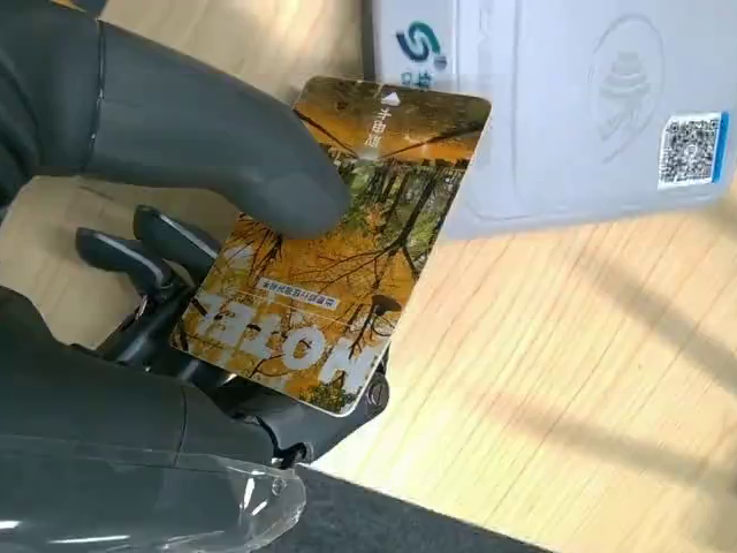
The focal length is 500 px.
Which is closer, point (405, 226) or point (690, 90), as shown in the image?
point (405, 226)

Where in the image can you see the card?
(337, 247)

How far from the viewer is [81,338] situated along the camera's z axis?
0.168m

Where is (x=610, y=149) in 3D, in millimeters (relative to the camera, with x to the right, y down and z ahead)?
(79, -42, 168)

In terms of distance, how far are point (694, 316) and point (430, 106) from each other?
0.176 metres

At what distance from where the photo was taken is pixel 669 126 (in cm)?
17.1

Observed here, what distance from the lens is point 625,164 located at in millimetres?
172

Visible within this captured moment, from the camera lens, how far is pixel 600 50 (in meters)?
0.156

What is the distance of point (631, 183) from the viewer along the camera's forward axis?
17.5 cm

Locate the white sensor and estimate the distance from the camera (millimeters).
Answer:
[562,104], 159 millimeters

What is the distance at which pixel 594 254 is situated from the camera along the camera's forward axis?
20.6 centimetres

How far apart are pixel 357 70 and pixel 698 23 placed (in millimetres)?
108

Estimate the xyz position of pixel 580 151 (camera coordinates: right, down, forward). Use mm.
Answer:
(69, -41, 166)

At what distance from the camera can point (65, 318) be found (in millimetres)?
165

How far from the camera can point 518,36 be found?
0.487 ft

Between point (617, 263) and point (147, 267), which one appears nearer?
point (147, 267)

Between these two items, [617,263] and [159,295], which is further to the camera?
[617,263]

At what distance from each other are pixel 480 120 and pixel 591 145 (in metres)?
0.061
